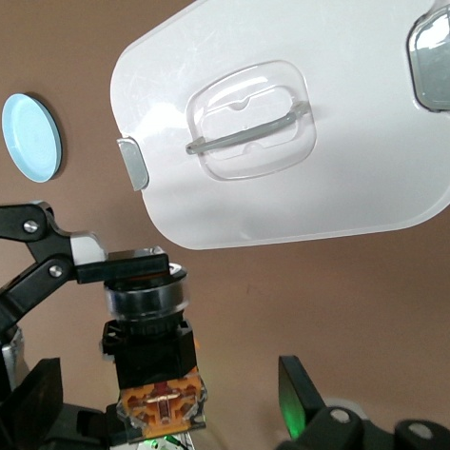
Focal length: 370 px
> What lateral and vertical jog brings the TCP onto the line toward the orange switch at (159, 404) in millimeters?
left by 3 millimetres; down by 8 millimetres
